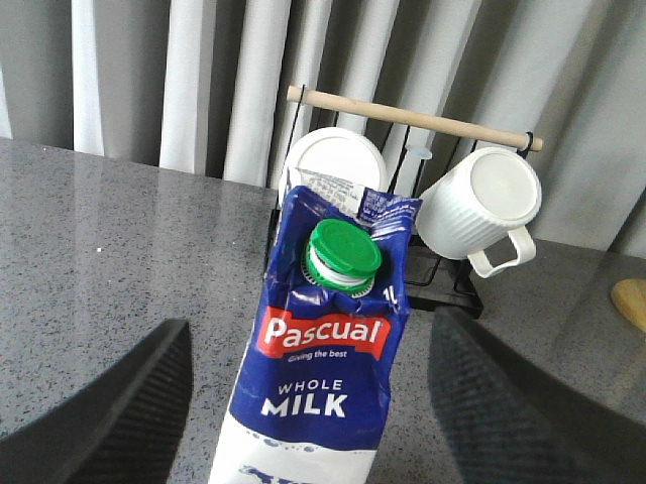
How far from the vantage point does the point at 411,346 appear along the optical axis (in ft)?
1.474

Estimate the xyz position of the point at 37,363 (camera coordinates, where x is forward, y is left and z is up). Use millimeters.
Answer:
(349, 200, -101)

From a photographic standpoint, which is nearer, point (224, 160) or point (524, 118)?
point (524, 118)

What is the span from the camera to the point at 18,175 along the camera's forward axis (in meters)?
0.551

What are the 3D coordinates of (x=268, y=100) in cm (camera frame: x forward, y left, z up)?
(60.0, 6.6, 14.5)

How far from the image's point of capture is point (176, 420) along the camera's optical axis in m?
0.101

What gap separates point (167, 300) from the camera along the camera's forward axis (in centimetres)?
43.1

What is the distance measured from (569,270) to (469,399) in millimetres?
627

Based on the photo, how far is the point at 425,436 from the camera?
0.368 m

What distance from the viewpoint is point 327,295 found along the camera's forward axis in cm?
18.9

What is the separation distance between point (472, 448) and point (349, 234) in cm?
11.8

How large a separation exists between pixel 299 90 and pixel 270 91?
15.0 cm

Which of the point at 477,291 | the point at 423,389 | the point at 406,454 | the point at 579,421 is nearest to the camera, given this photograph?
the point at 579,421

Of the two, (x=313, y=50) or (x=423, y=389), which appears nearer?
(x=423, y=389)

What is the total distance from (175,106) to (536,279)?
48.8 centimetres

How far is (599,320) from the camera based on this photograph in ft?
1.842

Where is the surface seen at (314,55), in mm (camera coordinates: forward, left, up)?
(572, 11, 189)

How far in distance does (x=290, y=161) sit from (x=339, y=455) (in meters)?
0.240

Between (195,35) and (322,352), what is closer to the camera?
(322,352)

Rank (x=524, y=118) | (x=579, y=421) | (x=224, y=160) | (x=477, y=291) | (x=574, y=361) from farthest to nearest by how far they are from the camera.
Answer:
1. (x=224, y=160)
2. (x=524, y=118)
3. (x=477, y=291)
4. (x=574, y=361)
5. (x=579, y=421)

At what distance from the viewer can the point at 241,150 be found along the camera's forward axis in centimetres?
63.5

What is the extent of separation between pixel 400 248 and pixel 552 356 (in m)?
0.356

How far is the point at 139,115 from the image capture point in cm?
63.6
